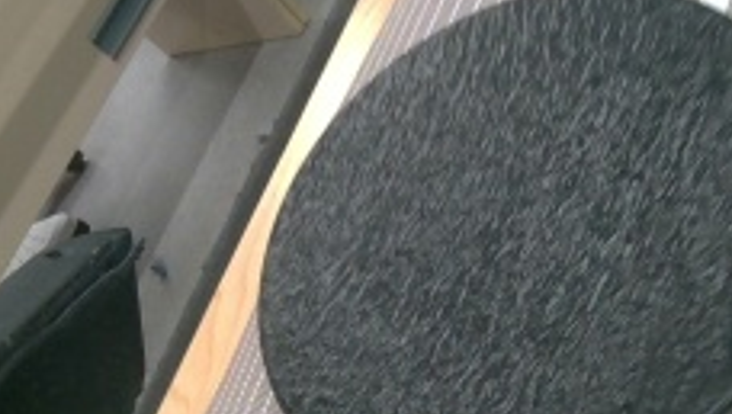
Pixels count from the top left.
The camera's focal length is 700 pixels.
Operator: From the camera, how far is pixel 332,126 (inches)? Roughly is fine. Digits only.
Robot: 13
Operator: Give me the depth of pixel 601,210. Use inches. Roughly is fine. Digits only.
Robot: 9
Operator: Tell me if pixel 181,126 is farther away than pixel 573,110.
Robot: Yes.
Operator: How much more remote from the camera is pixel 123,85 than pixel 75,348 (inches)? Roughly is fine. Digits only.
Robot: 80
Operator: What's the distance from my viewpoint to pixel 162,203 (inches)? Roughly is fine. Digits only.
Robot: 64
